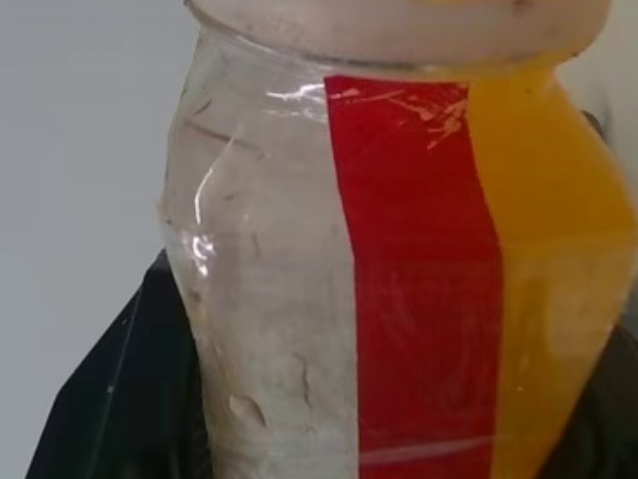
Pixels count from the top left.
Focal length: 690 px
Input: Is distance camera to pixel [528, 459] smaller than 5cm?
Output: no
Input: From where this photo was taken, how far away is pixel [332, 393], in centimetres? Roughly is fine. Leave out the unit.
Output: 6
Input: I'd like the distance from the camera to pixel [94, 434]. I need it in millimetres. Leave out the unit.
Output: 62
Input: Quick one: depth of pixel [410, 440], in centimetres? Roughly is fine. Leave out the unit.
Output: 7
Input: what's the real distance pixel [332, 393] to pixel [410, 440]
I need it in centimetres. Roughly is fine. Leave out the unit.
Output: 1
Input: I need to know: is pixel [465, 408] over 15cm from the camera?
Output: no
